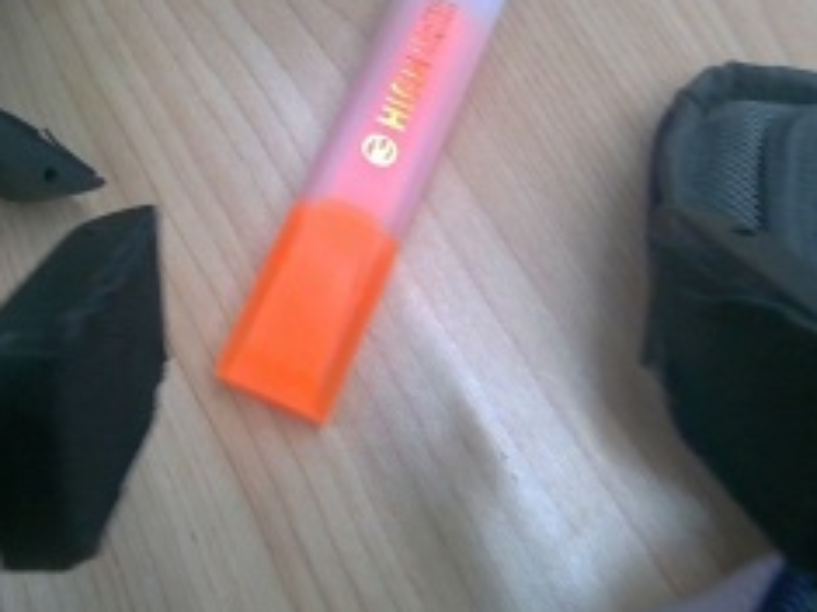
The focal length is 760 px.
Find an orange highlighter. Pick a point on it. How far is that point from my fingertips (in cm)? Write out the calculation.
Where the fingertips would meet: pixel (398, 269), depth ≈ 11.2 cm
Orange highlighter: pixel (321, 276), depth ≈ 14.7 cm
Ahead = object depth - fingertip depth = 14.7 - 11.2 = 3.5 cm
Right of the fingertips ≈ -1.2 cm
Down from the fingertips ≈ 0.4 cm
Straight-line distance = √(ahead² + right² + down²) = √(3.5² + (-1.2)² + 0.4²) = 3.7 cm
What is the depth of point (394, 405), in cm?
15.3
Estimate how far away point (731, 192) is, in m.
0.15
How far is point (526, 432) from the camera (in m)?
0.15
